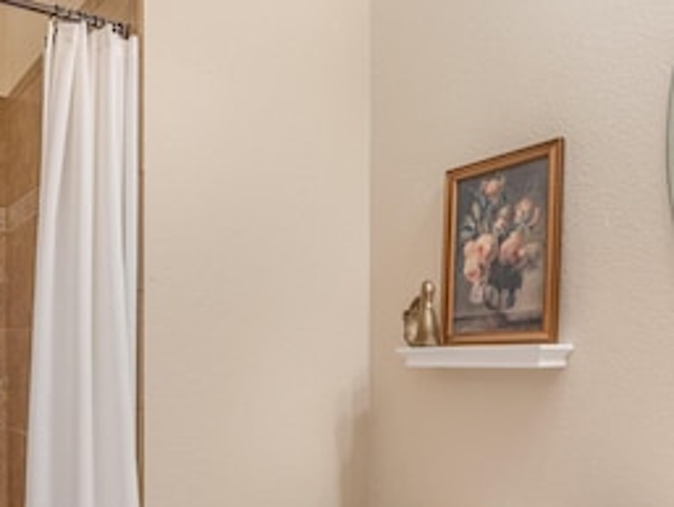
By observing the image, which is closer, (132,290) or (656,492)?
(656,492)

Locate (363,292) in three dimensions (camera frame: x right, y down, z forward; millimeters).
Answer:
(65, 115, 1907)

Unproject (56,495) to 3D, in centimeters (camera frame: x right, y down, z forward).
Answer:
(-60, 52, 144)

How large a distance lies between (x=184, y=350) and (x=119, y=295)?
202 mm

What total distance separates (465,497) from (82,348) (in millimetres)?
914

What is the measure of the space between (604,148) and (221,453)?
1.04 m

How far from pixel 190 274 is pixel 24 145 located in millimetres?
1004

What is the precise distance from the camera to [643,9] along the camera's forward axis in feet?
4.58

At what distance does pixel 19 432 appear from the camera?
2140 millimetres

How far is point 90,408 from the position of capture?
4.71ft

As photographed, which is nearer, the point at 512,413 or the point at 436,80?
the point at 512,413

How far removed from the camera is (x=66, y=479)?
1447mm

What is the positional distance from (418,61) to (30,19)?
1.29m

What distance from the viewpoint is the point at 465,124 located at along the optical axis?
5.62 feet

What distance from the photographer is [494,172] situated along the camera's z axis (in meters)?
1.61

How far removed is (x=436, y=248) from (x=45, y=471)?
103 centimetres

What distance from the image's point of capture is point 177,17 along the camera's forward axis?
66.1 inches

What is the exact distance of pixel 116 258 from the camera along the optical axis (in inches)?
58.9

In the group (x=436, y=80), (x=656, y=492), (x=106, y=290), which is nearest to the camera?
(x=656, y=492)

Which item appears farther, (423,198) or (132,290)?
(423,198)

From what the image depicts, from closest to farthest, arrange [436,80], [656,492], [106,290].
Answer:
[656,492], [106,290], [436,80]

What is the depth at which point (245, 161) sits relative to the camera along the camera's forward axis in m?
1.74

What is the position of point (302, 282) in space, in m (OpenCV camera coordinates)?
(-0.09, 0.08, 1.80)
